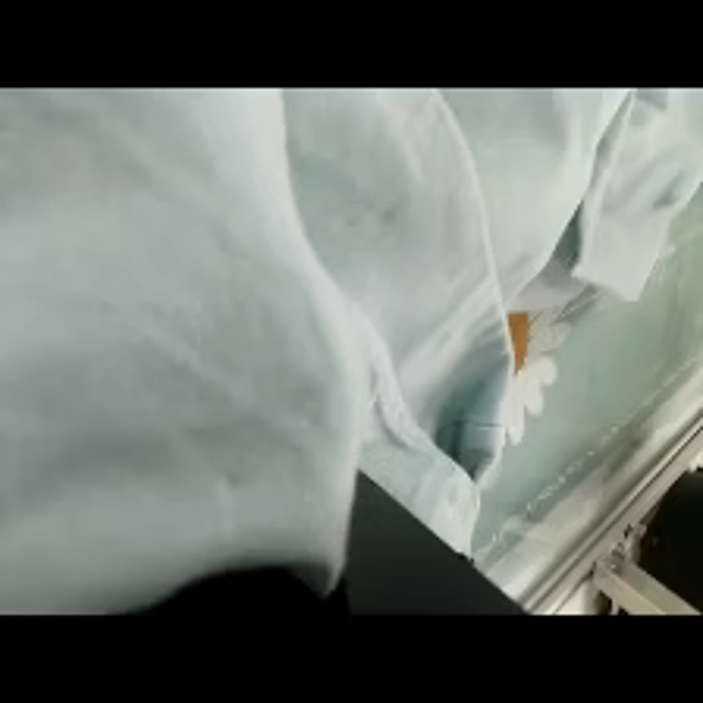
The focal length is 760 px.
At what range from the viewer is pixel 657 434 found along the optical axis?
21.30 inches

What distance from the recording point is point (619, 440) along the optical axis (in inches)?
19.14

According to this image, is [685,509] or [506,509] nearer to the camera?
[506,509]

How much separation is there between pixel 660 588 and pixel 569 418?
0.621ft

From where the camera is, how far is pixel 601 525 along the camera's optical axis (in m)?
0.505

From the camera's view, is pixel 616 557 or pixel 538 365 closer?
pixel 538 365

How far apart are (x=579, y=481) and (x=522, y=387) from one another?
0.124 meters

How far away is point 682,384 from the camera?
548mm

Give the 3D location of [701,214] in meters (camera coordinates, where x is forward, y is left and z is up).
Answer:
(0.475, -0.235, 0.094)

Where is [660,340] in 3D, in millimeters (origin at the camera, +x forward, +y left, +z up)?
(491, -217, 15)

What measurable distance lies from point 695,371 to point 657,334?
10.1 cm

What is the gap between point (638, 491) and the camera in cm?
53.8

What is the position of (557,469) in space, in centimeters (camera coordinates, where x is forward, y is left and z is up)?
(42.4, -12.9, -5.9)

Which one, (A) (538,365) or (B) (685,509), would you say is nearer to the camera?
(A) (538,365)

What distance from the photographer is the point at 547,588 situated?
46.5cm

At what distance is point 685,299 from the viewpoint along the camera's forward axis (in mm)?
502

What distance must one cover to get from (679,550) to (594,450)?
0.148 meters

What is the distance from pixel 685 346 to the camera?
1.744 ft

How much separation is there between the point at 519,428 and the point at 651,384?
176 millimetres

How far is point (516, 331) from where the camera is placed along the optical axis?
1.125ft

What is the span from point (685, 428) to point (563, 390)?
0.802 feet
